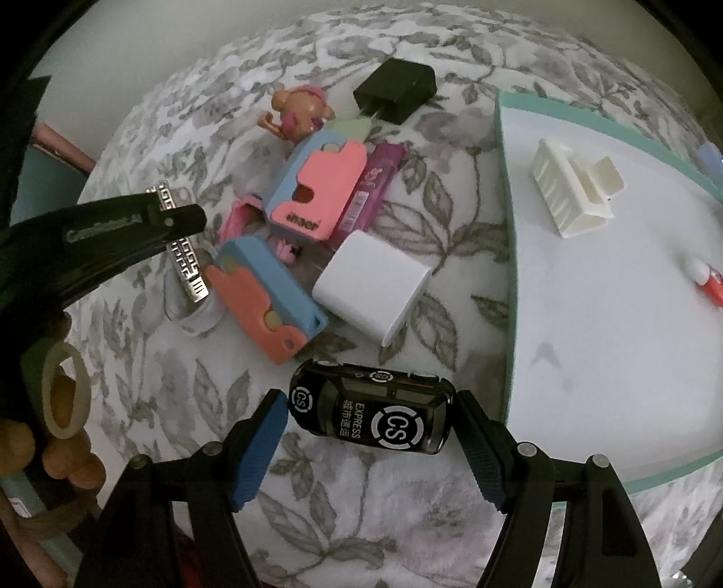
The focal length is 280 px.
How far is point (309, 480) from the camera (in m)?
0.14
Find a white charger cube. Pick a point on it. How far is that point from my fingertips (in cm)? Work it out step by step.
Where the fingertips would meet: pixel (368, 395), depth ≈ 12.9 cm
White charger cube: pixel (370, 284), depth ≈ 11.8 cm
Ahead = object depth - fingertip depth = 11.8 - 12.9 = -1.1 cm
Right of the fingertips ≈ 0.1 cm
Down from the fingertips ≈ -5.1 cm
Distance = √(ahead² + right² + down²) = √((-1.1)² + 0.1² + (-5.1)²) = 5.2 cm
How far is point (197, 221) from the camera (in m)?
0.13
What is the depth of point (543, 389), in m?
0.11
